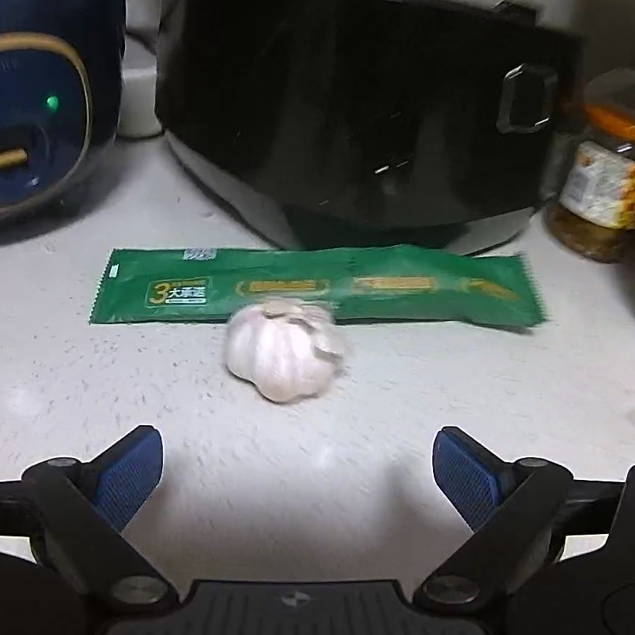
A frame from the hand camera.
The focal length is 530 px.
Would the orange-lidded jar at <609, 184> survive a crop that discards the right half of the image?
=> no
Seen by the camera, which item is not farther right, the garlic bulb at <282, 348> or the orange-lidded jar at <609, 184>?
=> the garlic bulb
